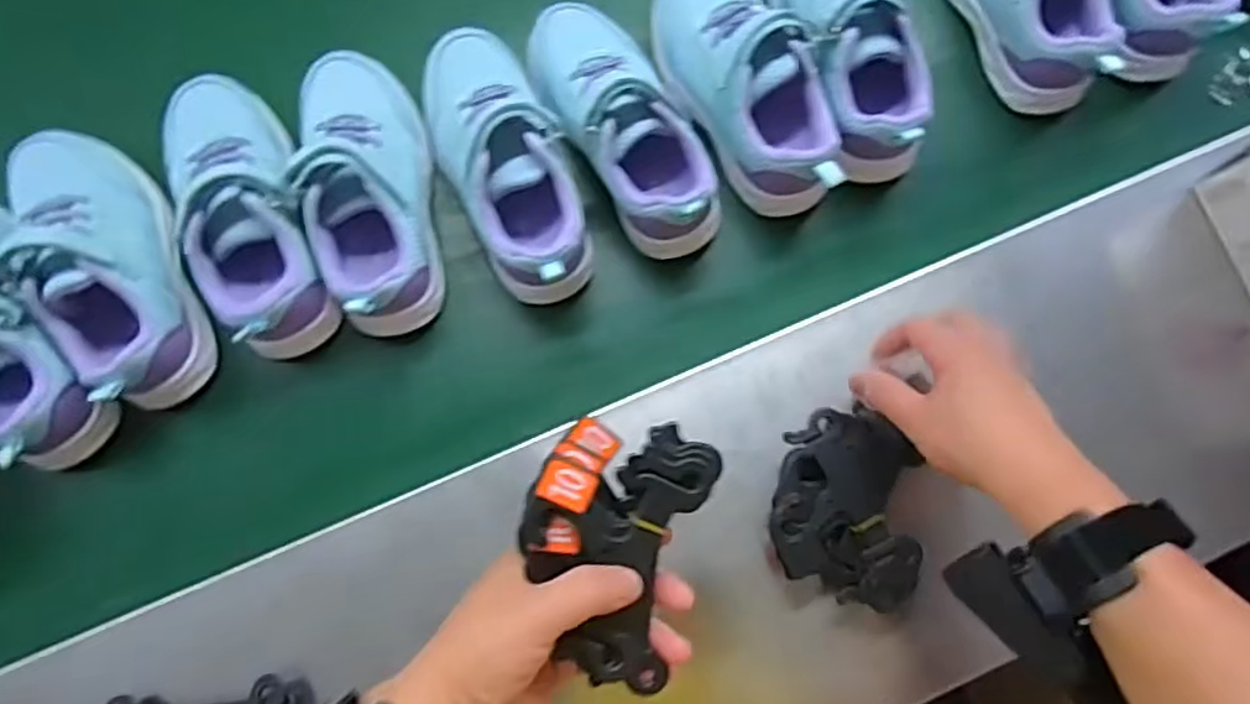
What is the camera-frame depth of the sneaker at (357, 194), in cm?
48.4
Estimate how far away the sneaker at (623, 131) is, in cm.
50.2
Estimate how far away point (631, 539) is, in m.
0.34
